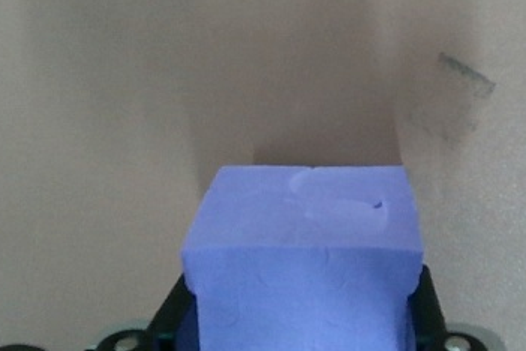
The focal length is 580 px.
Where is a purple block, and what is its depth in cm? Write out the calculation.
Position in the image: (303, 255)
Edge pixels: (198, 308), (406, 308)
Apparent span = 406 - 198 = 208 px
Physical span ≈ 4.9 cm
Depth = focal length * physical span / apparent span = 580 * 4.9 / 208 = 13.7 cm
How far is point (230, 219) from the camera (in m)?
0.146
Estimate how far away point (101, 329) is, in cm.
21.6
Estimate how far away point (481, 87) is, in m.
0.182
